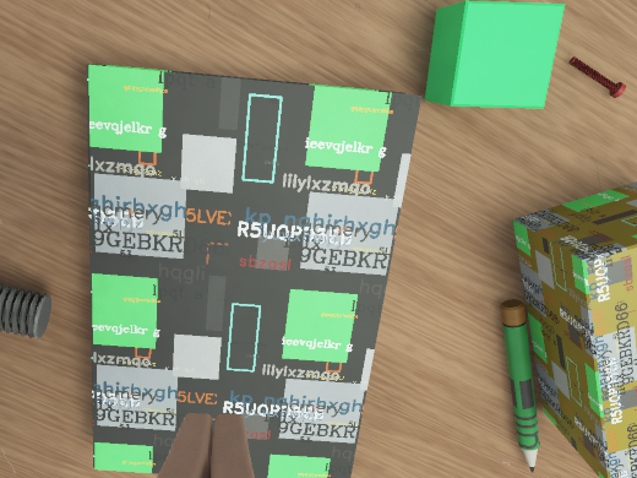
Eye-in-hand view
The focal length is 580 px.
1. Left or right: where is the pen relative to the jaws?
Right.
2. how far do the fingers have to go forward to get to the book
Around 0.095 meters.
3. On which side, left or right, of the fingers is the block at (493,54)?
Right.
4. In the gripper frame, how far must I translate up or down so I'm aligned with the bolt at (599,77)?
Up 0.086 meters.
